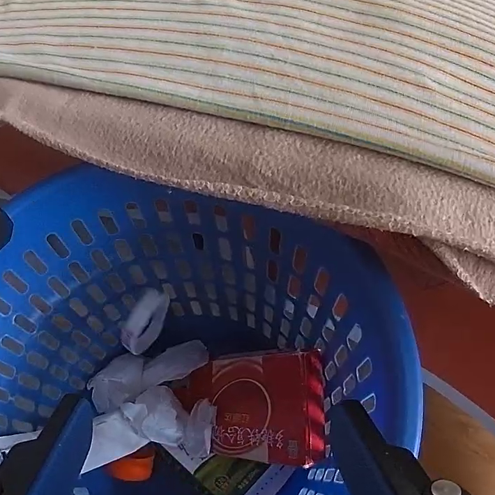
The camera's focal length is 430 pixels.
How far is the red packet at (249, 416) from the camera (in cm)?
31.7
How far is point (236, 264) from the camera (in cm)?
29.0
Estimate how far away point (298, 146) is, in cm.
14.2
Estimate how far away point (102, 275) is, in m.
0.302
